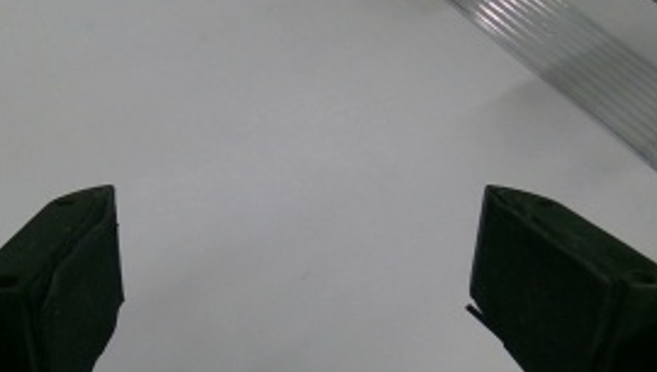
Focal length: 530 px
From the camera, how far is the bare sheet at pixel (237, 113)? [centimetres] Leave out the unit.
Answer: 27.5
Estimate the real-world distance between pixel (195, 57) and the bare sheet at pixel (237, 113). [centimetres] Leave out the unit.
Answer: 4.7
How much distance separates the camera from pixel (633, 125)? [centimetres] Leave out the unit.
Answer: 35.3
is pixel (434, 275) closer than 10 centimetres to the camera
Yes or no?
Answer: no
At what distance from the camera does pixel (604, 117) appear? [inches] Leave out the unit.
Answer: 13.8
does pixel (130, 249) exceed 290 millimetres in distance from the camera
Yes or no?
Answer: no
